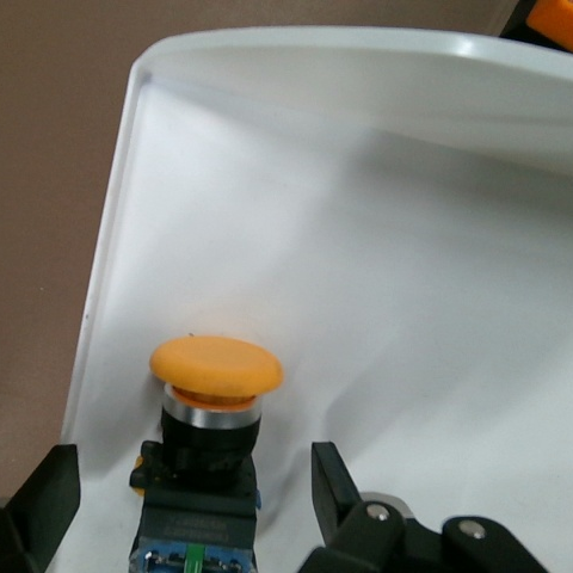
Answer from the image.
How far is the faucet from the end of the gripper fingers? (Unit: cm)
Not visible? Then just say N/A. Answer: N/A
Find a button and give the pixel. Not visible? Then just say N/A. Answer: (213, 420)
